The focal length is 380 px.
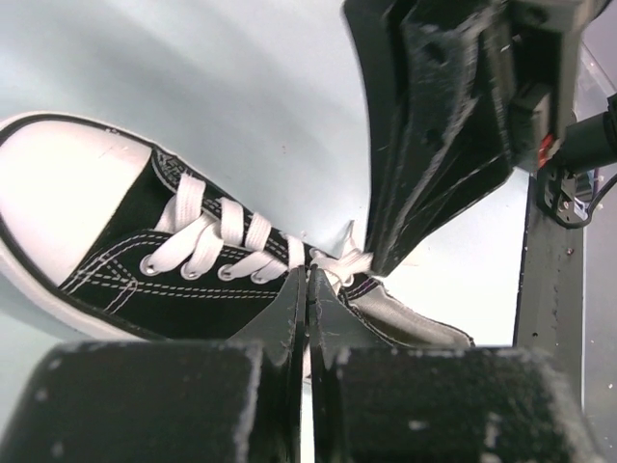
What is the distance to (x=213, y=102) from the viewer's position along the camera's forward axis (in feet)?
0.774

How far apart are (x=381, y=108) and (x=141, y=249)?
113mm

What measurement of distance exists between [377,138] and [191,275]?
100 millimetres

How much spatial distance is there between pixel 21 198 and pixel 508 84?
18.0cm

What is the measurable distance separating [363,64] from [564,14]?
0.062 meters

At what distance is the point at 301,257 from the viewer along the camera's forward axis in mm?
171

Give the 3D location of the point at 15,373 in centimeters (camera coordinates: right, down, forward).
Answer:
(-12.6, 5.9, 15.9)

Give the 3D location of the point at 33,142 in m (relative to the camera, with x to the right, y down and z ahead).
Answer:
(-0.108, -0.036, 0.144)

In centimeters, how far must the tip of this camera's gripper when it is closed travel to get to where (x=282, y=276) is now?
2.7

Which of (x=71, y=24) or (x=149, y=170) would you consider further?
(x=71, y=24)

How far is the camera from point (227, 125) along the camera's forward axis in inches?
9.36

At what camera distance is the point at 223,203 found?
166 millimetres

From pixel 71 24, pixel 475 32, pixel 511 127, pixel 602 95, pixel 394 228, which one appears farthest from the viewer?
pixel 602 95

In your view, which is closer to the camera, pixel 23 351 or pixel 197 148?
pixel 23 351

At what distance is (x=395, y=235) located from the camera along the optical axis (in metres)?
0.170

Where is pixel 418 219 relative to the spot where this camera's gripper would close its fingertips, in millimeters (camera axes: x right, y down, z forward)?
(52, -25, 25)

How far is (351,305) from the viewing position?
19.5cm

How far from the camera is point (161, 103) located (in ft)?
0.714

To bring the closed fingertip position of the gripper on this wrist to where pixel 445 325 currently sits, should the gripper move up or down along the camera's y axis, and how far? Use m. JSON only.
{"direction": "down", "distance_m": 0.034}

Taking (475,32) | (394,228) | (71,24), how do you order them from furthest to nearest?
(71,24) > (394,228) > (475,32)

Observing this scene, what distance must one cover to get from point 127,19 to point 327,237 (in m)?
0.179

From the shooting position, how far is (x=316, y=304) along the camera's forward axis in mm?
105

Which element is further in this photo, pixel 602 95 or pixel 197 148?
pixel 602 95

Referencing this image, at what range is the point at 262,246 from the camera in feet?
0.547

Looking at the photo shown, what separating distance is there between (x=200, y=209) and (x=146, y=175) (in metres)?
0.028

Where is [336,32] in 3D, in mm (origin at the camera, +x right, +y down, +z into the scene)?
(21, -166, 308)

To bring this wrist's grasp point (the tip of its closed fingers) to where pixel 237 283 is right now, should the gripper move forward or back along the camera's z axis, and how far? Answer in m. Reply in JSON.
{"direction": "forward", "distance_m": 0.030}
